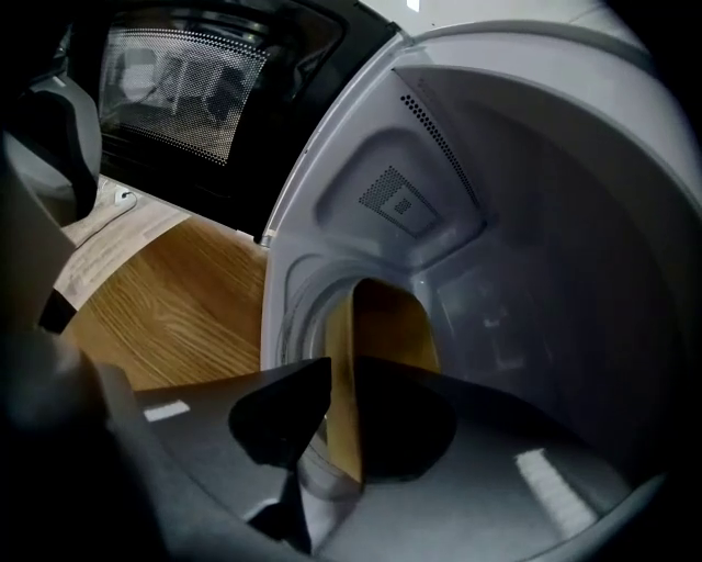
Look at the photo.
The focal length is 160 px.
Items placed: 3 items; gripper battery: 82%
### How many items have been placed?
3 items

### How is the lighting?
Dim and uneven, with dark corners.

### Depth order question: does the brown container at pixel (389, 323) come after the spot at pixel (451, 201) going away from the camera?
no

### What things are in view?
An open microwave, a brown item held between black gripper tips, a wood-grain surface and a cable.

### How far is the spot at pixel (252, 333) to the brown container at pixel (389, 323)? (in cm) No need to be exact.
~14 centimeters

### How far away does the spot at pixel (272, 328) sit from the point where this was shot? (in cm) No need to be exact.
~13 centimeters

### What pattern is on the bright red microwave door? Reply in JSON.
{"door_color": "black", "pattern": "mesh of small dots", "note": "the door is not red"}

